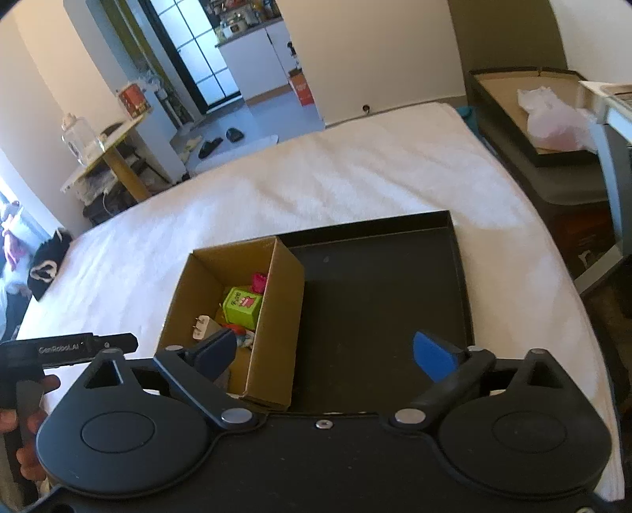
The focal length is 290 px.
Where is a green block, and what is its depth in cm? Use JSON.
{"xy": [242, 305], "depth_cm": 36.3}
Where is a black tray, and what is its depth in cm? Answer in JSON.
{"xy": [369, 271], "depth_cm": 40.5}
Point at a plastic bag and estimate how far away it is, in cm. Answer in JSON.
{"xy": [558, 127], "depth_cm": 38.8}
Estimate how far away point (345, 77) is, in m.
1.407
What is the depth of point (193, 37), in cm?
229.2
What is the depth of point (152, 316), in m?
0.498
